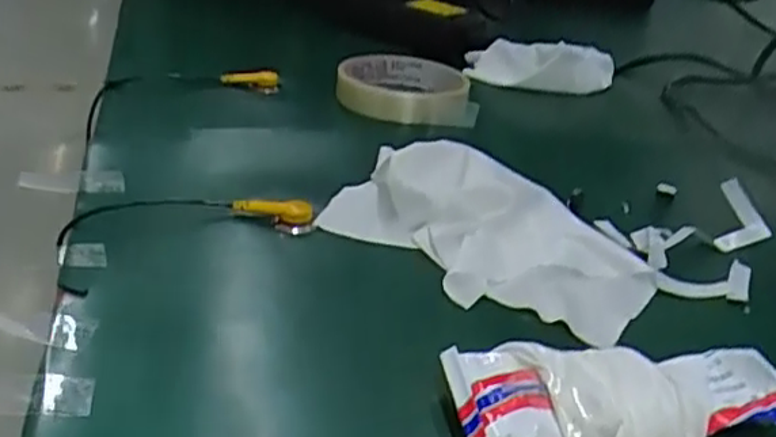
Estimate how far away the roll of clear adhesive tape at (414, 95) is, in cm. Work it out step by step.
Edge pixels: (336, 84), (468, 95)
Actual span ~ 9.5 cm
Apparent span = sqrt((468 - 336)**2 + (95 - 84)**2) = 132 px
Focal length ~ 800 px
Depth = focal length * actual span / apparent span = 800 * 9.5 / 132 = 57.6 cm
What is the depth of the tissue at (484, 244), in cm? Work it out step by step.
Edge pixels: (374, 166), (638, 315)
Actual span ~ 14.9 cm
Apparent span = sqrt((638 - 374)**2 + (315 - 166)**2) = 303 px
Depth = focal length * actual span / apparent span = 800 * 14.9 / 303 = 39.3 cm
